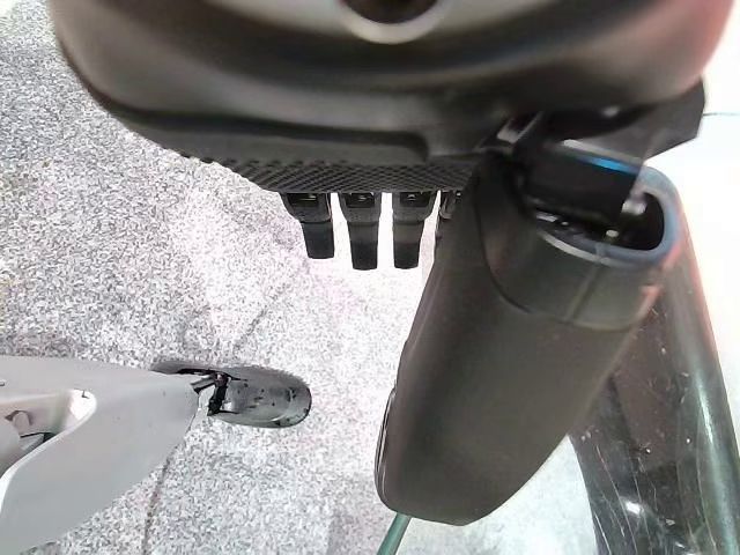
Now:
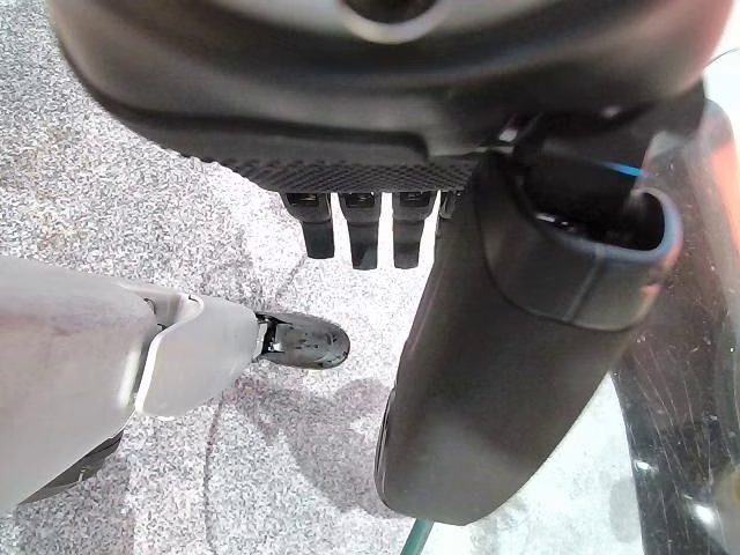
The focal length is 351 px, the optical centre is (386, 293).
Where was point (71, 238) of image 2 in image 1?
[16, 288]
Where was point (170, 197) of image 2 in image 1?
[127, 245]
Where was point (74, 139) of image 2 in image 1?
[31, 186]
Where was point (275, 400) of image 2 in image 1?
[226, 464]
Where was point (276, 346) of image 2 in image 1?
[228, 405]
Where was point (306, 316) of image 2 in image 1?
[266, 369]
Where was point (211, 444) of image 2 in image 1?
[151, 515]
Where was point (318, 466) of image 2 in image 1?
[271, 539]
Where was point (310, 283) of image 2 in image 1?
[272, 334]
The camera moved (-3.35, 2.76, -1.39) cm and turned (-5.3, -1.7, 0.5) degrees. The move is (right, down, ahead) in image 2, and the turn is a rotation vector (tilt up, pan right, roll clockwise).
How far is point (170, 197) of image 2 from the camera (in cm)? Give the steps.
Match in image 1: (127, 245)
Lens distortion: small
Without the rotation = (127, 245) rotated by (5.3, 1.7, -0.5) degrees = (138, 215)
Parallax in x = 138 − 170 = -32 px
Pixels from centre = 138 − 386 = -248 px
Depth = (focal length × move right − pixels from centre × move ahead) ÷ parallax = (351 × (-3.35) − (-248) × (-1.39)) ÷ (-32) = (-1175.85 − 344.72) ÷ (-32) = -1520.57 ÷ (-32) = 47.5 cm
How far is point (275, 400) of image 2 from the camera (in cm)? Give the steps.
Match in image 1: (226, 464)
Lens distortion: small
Without the rotation = (226, 464) rotated by (5.3, 1.7, -0.5) degrees = (246, 425)
Parallax in x = 246 − 275 = -29 px
Pixels from centre = 246 − 386 = -140 px
Depth = (focal length × move right − pixels from centre × move ahead) ÷ parallax = (351 × (-3.35) − (-140) × (-1.39)) ÷ (-29) = (-1175.85 − 194.6) ÷ (-29) = -1370.45 ÷ (-29) = 47.3 cm
